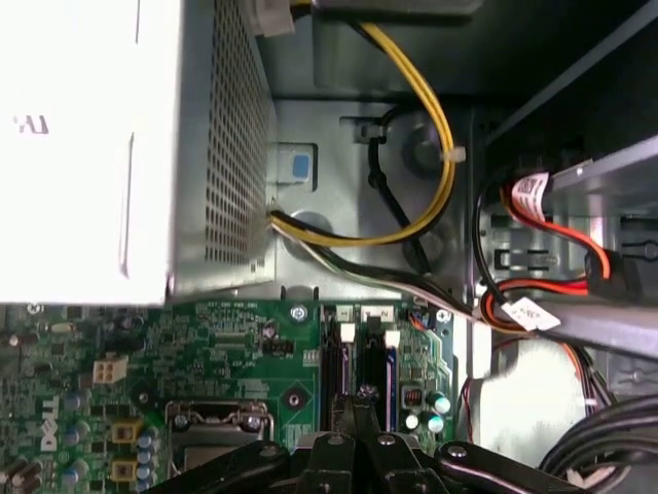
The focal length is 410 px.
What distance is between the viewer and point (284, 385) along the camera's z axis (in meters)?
0.204

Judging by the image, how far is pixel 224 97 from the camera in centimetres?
10.0

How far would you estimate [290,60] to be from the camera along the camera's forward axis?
178mm

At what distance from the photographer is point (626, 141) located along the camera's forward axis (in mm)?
116

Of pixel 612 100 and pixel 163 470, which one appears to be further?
pixel 163 470

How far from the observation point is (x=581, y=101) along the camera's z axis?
13.6cm

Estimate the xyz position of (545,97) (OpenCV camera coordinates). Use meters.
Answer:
(0.085, -0.060, 0.157)

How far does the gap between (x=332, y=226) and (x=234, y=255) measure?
10.9 cm

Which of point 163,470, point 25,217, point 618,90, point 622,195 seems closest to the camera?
point 25,217

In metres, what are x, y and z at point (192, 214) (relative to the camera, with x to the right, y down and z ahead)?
(-0.025, -0.007, 0.076)

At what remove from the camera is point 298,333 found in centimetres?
20.6

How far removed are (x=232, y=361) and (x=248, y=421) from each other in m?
0.030

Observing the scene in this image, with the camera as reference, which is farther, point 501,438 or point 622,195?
point 501,438

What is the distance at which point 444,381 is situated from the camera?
20.6cm

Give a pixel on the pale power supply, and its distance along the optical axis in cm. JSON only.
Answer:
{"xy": [94, 154], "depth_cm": 6.6}

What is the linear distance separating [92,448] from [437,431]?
171mm

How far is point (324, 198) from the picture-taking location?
220 mm

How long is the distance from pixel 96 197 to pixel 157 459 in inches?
6.97
